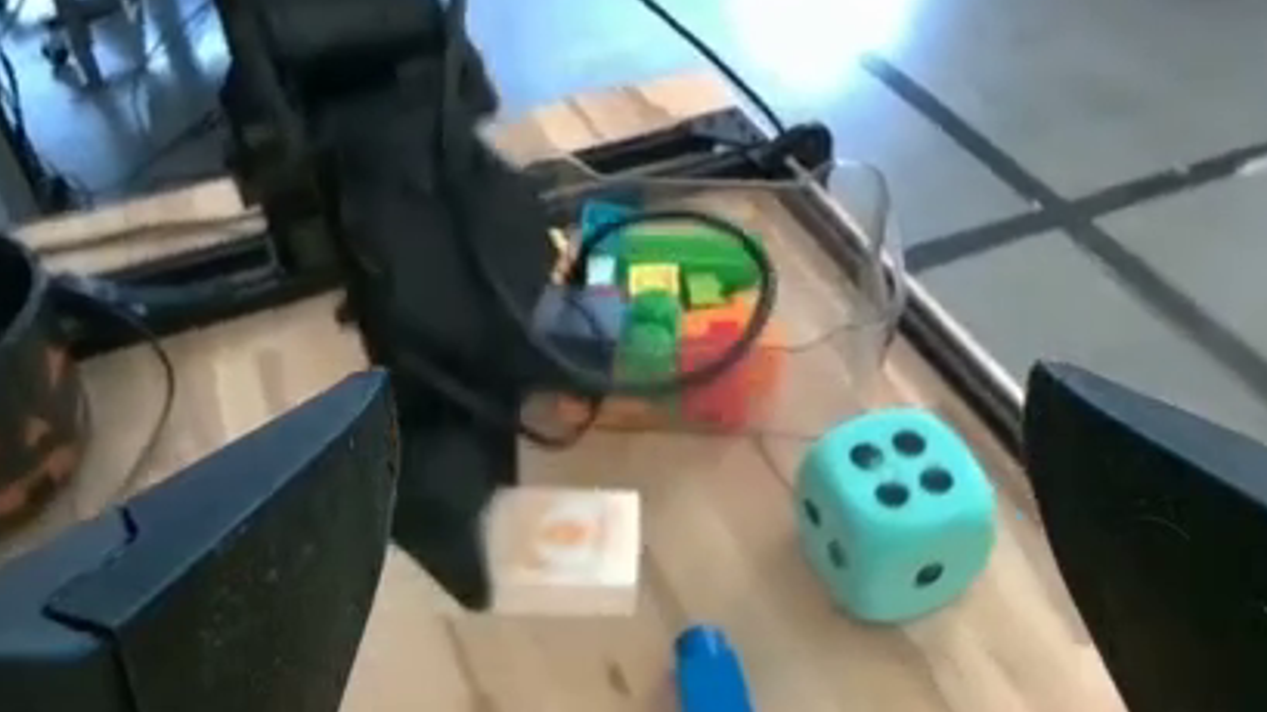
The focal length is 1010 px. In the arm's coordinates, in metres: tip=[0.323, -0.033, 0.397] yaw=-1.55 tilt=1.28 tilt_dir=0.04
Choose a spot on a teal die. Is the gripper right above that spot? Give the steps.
Teal die: pixel (896, 493)
Spot straight below the gripper: below the picture
Gap right in the picture ~ 0.093 m
Gap up in the picture ~ 0.255 m
Picture right, in the arm's axes = (cos(yaw), sin(yaw)) = (cos(-1.55), sin(-1.55)) = (0.021, -1.000)
Picture up, in the arm's axes = (-sin(yaw), cos(yaw)) = (1.000, 0.021)
Move = gap right * picture right + gap up * picture up = 0.093 * (0.021, -1.000) + 0.255 * (1.000, 0.021) = (0.257, -0.088) m
New position = tip + move = (0.323, -0.033) + (0.257, -0.088) = (0.580, -0.121) m
Distance to move = sqrt(0.257**2 + (-0.088)**2) = 0.272 m
Lined up (within 0.02 m)? 0.272 >= 0.02, so no
